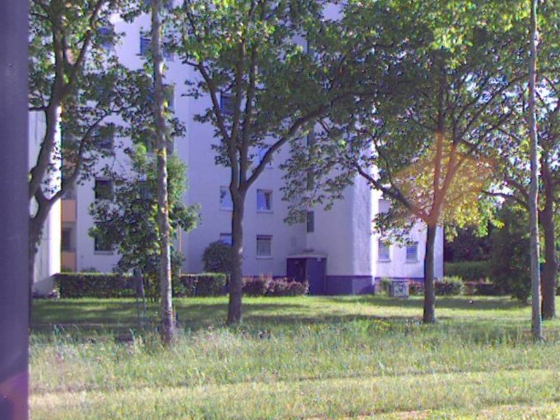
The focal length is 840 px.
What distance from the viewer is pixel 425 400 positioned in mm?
9270

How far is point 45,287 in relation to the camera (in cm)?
4080

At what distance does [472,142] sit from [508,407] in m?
28.7

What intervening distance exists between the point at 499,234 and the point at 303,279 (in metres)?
11.8

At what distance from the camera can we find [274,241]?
53541 millimetres

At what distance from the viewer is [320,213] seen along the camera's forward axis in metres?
53.0

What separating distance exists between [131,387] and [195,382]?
86cm

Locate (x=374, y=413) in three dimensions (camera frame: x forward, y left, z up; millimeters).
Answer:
(8115, -923, -1919)

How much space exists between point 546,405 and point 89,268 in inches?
1363

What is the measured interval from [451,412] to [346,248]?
43478 mm

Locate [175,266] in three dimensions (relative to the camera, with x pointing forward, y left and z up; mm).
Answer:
(43698, 5421, -2863)

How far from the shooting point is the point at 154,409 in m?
8.24

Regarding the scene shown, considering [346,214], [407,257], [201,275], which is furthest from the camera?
[407,257]

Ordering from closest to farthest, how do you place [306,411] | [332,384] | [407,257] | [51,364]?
[306,411], [332,384], [51,364], [407,257]

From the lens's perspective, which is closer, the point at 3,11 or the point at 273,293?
the point at 3,11

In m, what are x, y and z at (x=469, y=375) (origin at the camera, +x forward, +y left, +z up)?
(10.89, -2.48, -2.09)

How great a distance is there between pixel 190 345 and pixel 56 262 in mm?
33099

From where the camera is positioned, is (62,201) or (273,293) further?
(62,201)

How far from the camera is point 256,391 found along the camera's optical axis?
9.16 m

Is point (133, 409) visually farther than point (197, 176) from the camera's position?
No

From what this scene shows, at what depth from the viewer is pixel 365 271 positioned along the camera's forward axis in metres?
52.3

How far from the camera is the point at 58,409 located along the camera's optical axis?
7.89 m

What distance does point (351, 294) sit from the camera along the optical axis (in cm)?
4313
